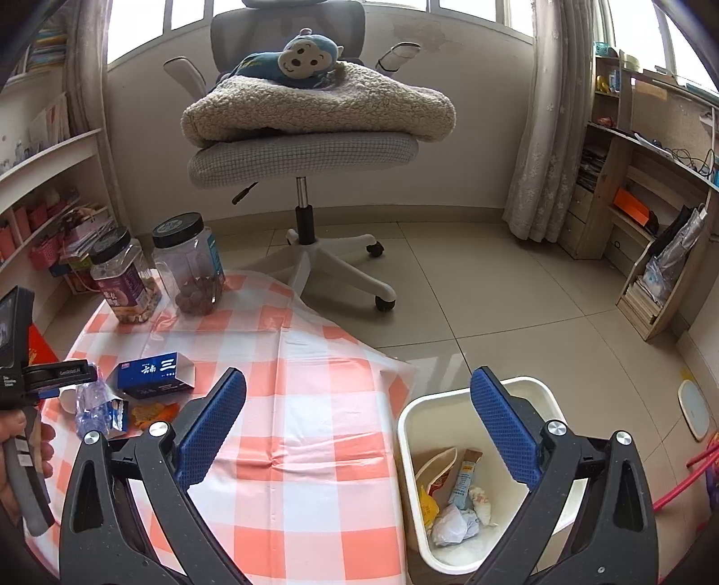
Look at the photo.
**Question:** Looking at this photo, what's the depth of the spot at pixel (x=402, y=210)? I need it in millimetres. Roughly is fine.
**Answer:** 1308 millimetres.

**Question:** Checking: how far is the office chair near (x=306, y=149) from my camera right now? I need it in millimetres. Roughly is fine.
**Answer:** 423 millimetres.

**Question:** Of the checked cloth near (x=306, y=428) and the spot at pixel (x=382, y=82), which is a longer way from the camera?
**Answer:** The spot at pixel (x=382, y=82).

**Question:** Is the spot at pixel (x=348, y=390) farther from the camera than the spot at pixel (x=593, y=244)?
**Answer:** No.

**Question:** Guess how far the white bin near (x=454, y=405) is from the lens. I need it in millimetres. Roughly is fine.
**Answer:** 324 millimetres.

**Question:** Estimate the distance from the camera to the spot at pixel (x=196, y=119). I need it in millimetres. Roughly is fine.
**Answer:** 364 millimetres.

